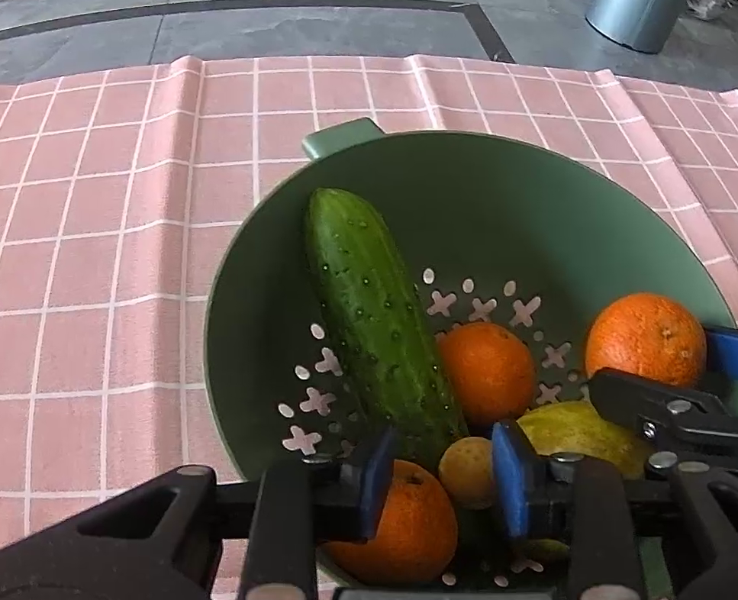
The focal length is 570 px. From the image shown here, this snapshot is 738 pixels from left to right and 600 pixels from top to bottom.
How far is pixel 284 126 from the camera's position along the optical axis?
1.127 feet

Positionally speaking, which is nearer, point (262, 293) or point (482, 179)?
point (262, 293)

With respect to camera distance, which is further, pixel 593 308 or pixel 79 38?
pixel 79 38

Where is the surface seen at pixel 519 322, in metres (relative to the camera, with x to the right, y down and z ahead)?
(0.074, 0.011, 0.274)

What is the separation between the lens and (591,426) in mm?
177

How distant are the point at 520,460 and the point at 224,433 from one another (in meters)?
0.08

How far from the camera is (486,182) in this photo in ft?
0.80

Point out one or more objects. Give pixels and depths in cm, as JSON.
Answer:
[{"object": "small brownish-yellow fruit", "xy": [468, 471], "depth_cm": 17.1}, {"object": "cucumber", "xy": [373, 313], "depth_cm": 19.8}, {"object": "white grid", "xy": [62, 260], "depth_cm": 27.1}, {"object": "green colander", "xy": [518, 198], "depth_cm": 24.6}, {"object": "yellow-green fruit", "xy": [575, 432], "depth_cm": 17.6}]

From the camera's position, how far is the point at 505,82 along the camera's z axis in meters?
0.40

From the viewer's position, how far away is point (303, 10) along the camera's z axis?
3.936 feet

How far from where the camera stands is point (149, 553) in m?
0.07

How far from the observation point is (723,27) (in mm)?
1588

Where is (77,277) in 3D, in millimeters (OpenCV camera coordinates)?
(-151, -11, 265)

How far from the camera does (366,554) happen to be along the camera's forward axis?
14.9cm

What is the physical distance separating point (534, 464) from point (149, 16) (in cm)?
136.3

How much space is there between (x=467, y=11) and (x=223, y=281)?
1.35 meters

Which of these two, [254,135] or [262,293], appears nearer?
[262,293]

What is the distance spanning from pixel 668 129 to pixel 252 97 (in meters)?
0.32
